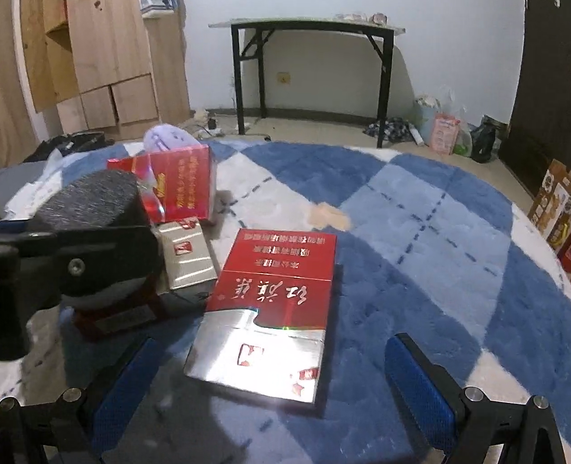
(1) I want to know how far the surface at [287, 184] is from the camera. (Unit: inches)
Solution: About 8.7in
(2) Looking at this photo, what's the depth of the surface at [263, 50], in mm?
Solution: About 1509mm
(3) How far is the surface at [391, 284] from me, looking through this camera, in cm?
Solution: About 14.9cm
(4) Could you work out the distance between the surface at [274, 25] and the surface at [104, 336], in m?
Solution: About 1.493m
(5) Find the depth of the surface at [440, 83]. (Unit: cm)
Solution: About 134.4cm
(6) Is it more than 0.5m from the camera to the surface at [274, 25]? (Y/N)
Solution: Y
